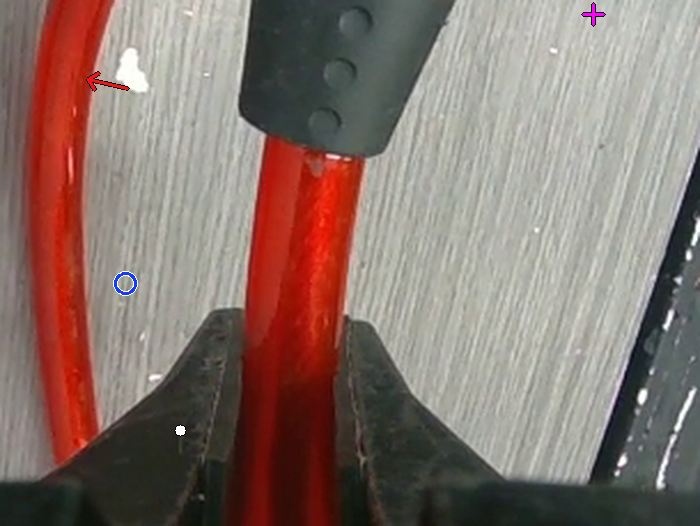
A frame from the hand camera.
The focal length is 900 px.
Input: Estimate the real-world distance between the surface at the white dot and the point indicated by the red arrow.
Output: 11.5 centimetres
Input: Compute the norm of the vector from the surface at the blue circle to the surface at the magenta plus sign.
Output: 15.4 centimetres
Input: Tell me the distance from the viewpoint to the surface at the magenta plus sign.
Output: 26.3 centimetres
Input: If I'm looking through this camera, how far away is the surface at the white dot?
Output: 9.4 centimetres
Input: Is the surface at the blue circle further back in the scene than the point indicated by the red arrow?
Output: Yes
